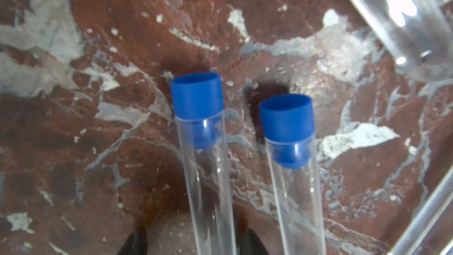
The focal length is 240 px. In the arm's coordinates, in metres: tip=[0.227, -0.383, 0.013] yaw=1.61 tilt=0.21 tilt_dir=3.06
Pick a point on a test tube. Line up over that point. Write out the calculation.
Test tube: at (202, 190)
Spot straight below the gripper: (192, 238)
Offset right in the picture ≈ 0.004 m
Offset up in the picture ≈ 0.022 m
Picture right, in the arm's axes = (cos(yaw), sin(yaw)) = (cos(1.61), sin(1.61)) = (-0.039, 0.999)
Picture up, in the arm's axes = (-sin(yaw), cos(yaw)) = (-0.999, -0.039)
Move = offset right × picture right + offset up × picture up = 0.004 × (-0.039, 0.999) + 0.022 × (-0.999, -0.039) = (-0.022, 0.003) m
Target = tip + move = (0.227, -0.383) + (-0.022, 0.003) = (0.205, -0.380) m
Distance to move = √((-0.022)² + 0.003²) = 0.022 m
Already lined up (within 0.02 m)? 0.022 ≥ 0.02, so no
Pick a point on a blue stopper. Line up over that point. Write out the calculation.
Blue stopper: at (286, 112)
Spot straight below the gripper: (192, 238)
Offset right in the picture ≈ 0.027 m
Offset up in the picture ≈ 0.054 m
Picture right, in the arm's axes = (cos(yaw), sin(yaw)) = (cos(1.61), sin(1.61)) = (-0.039, 0.999)
Picture up, in the arm's axes = (-sin(yaw), cos(yaw)) = (-0.999, -0.039)
Move = offset right × picture right + offset up × picture up = 0.027 × (-0.039, 0.999) + 0.054 × (-0.999, -0.039) = (-0.055, 0.025) m
Target = tip + move = (0.227, -0.383) + (-0.055, 0.025) = (0.172, -0.358) m
Distance to move = √((-0.055)² + 0.025²) = 0.060 m
Already lined up (within 0.02 m)? 0.060 ≥ 0.02, so no
